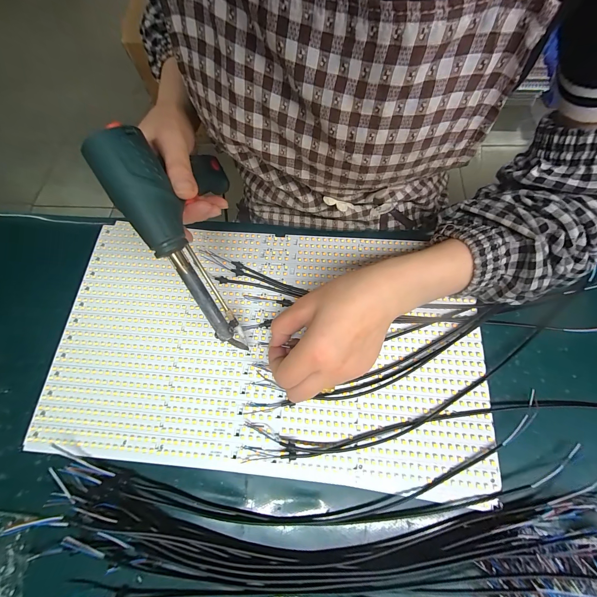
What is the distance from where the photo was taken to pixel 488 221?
22.5 centimetres

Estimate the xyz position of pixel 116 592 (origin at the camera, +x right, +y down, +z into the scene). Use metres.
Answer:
(-0.143, 0.230, 0.206)

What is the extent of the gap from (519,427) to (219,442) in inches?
10.41

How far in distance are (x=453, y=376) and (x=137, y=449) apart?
0.296 meters

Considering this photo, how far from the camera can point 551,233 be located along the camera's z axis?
0.678 feet

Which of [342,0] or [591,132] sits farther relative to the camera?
[591,132]

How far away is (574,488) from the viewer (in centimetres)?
21.4

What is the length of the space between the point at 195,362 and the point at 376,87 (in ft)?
0.860

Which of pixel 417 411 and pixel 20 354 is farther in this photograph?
pixel 20 354

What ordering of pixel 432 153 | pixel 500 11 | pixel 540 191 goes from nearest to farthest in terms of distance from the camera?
1. pixel 500 11
2. pixel 432 153
3. pixel 540 191

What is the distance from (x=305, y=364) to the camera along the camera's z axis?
19.9cm

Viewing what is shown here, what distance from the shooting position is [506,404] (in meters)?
0.241

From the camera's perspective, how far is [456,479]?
0.727 feet

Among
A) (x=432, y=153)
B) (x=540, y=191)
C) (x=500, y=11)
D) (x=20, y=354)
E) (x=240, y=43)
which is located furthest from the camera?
(x=20, y=354)

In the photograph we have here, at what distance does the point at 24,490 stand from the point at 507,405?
1.438ft

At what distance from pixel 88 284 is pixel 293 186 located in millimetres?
248

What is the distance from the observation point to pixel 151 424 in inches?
9.60

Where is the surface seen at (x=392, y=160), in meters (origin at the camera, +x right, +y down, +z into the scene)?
(0.069, -0.101, 0.194)

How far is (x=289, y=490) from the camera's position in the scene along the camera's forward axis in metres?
0.229

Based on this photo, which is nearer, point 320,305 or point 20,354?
point 320,305

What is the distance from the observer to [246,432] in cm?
23.9

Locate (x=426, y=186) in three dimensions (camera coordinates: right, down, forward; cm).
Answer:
(14.1, -12.3, 29.1)

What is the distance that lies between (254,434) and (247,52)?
0.955ft
